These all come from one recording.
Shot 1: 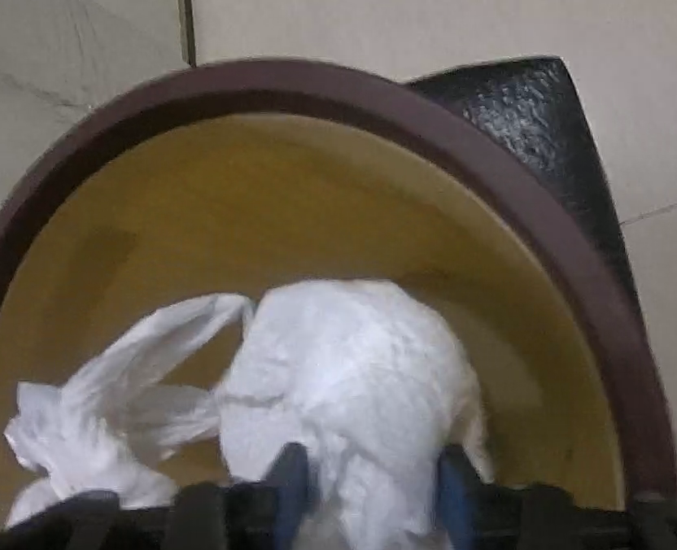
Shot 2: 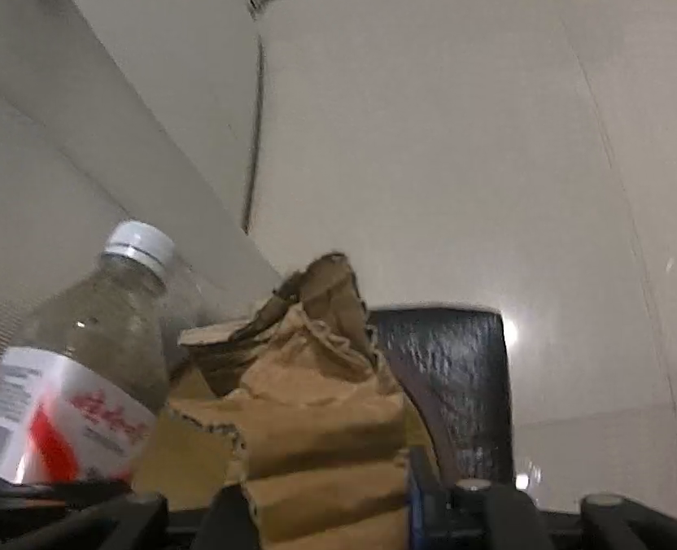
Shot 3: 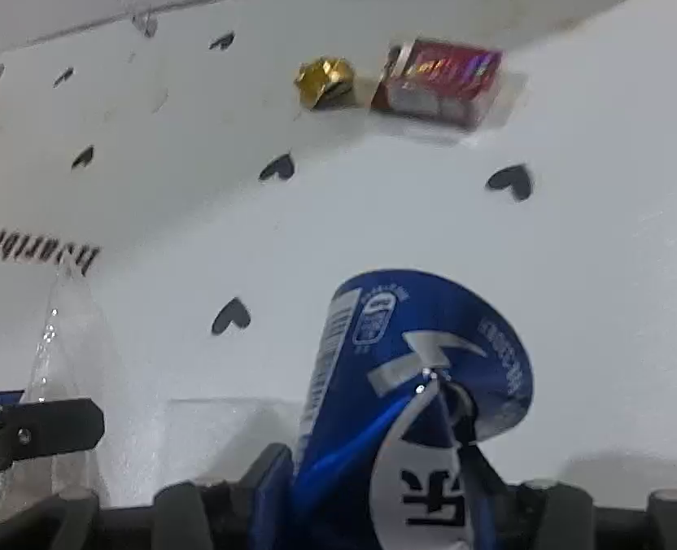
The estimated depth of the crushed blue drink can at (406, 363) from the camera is 0.12 m.
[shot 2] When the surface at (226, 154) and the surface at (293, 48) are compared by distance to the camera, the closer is the surface at (226, 154).
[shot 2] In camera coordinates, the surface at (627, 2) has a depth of 1.09 m.
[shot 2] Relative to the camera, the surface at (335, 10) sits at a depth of 1.28 m.
